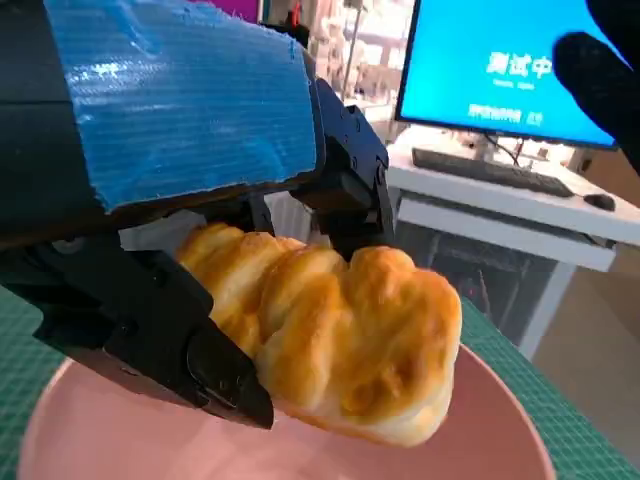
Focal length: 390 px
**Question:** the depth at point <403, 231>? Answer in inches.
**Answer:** Looks like 48in.

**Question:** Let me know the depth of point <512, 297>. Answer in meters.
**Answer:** Depth: 1.32m.

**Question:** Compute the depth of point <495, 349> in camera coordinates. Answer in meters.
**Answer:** Estimated at 0.40m.

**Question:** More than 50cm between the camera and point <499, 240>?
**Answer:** Yes.

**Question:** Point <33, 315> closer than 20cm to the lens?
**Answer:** No.

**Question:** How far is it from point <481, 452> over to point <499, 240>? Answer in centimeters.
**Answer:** Approximately 93cm.

